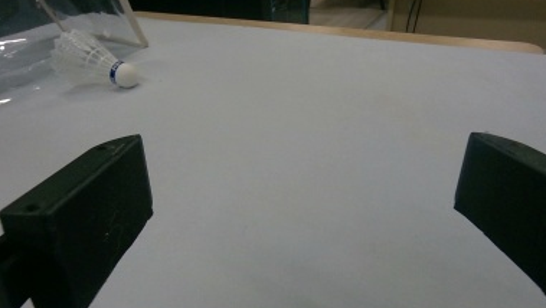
The distance of the surface at (294, 183) from the surface at (251, 140) is about 6 centimetres.
A straight line from the surface at (114, 243) to the surface at (208, 279) would be 10 centimetres long.
The direct distance between the surface at (320, 29) and the surface at (186, 9) works out to 118 centimetres.
